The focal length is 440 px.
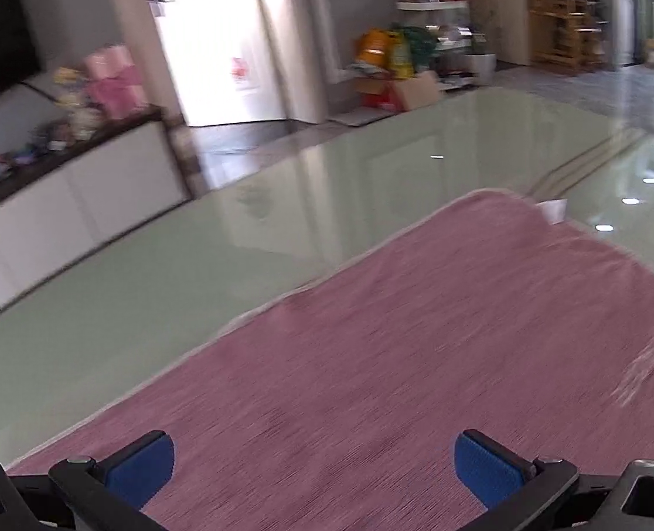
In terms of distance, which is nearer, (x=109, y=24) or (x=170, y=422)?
(x=170, y=422)

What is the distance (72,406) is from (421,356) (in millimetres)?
285

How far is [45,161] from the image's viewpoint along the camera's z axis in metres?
1.329

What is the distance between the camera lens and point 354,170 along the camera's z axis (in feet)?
1.858

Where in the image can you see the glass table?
(135, 288)

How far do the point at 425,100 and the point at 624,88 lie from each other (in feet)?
5.944

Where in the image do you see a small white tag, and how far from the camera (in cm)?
[554, 211], 43.4 cm

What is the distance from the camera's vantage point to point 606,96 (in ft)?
7.795

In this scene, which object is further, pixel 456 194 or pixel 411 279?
pixel 456 194

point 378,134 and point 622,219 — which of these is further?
point 378,134

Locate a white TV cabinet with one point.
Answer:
(18, 230)

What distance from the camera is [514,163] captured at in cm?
53.5

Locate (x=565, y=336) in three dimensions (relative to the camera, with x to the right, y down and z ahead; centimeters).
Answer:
(18.1, 4.9, 29.3)

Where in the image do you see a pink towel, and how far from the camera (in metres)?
[428,347], 0.306 metres

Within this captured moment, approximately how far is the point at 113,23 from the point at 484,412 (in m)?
1.882

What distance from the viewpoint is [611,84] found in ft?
8.686

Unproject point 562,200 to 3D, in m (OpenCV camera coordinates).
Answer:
(0.268, -0.082, 0.448)

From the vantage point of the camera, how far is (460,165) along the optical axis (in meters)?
0.542

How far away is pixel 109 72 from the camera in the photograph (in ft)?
4.685

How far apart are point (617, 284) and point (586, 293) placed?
39 mm

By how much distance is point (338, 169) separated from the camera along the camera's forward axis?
575mm
